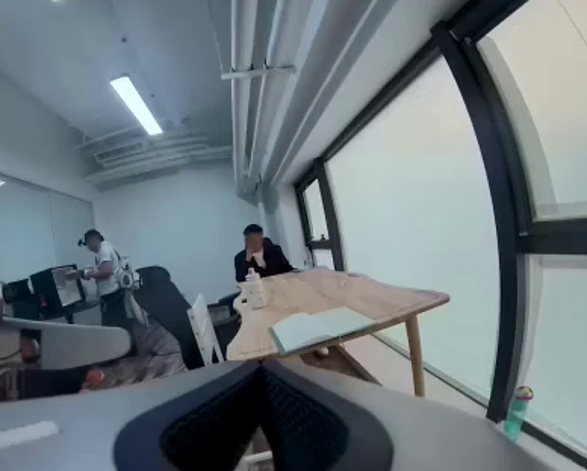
Input: Say which is more distant from the camera: the point at column 276, row 282 or the point at column 321, row 196.
Output: The point at column 321, row 196 is further.
Input: Give me the depth of the point at column 285, row 243.
Output: It's roughly 10.1 feet from the lens.
Input: distance from camera to the point at column 221, row 162?
Output: Maybe 12.5 feet.
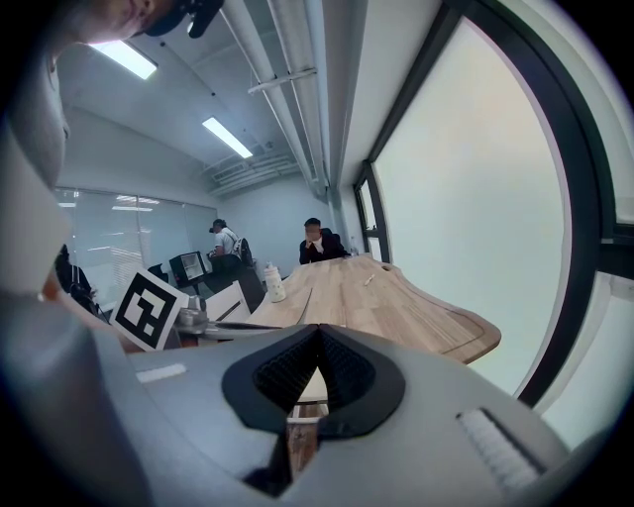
Input: Say which is more distant from the camera: the point at column 398, row 245 or the point at column 338, row 236.
Output: The point at column 338, row 236 is further.
Input: Give me the depth of the point at column 417, row 258.
Output: It's roughly 3.5 feet from the lens.
Input: distance from camera to the point at column 226, row 137?
Output: Maybe 5.6 feet.
